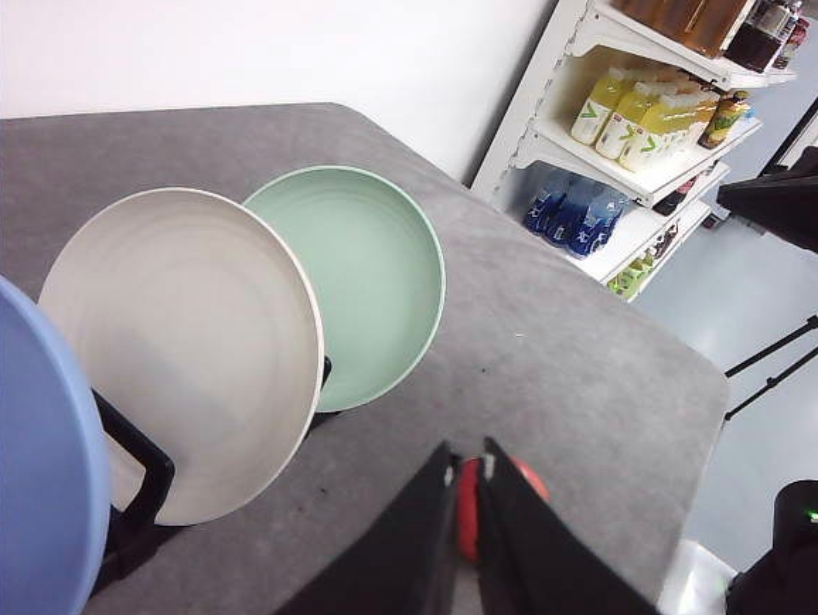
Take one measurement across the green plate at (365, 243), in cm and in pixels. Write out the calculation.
Physical size ~ 19.1 cm
Edges: (321, 166), (398, 382)
Size in the image = sqrt((398 - 321)**2 + (382 - 166)**2) = 229 px
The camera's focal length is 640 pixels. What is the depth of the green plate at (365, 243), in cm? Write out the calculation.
Depth = focal length * physical size / size in the image = 640 * 19.1 / 229 = 53.4 cm
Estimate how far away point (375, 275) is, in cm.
54.8
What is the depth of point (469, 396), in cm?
65.6
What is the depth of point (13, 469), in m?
0.29
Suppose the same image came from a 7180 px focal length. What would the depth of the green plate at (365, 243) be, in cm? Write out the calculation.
Depth = focal length * physical size / size in the image = 7180 * 19.1 / 229 = 598.9 cm
